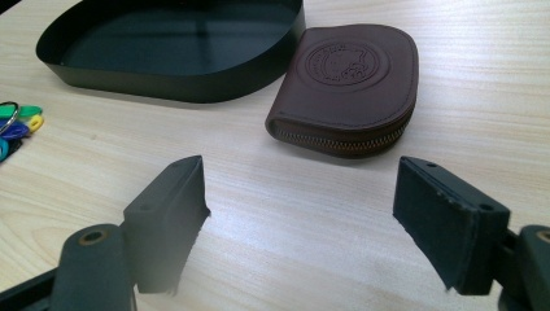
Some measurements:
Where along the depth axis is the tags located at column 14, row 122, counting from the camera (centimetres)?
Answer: Roughly 25.5 centimetres.
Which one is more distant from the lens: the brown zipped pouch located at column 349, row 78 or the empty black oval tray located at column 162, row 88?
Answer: The empty black oval tray, it's more distant.
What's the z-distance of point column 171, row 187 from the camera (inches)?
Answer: Around 3.1 inches.
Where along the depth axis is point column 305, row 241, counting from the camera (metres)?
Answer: Roughly 0.152 metres.
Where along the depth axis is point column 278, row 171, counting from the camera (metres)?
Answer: The depth is 0.181 metres.
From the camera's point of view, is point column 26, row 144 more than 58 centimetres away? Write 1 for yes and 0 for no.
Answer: 0
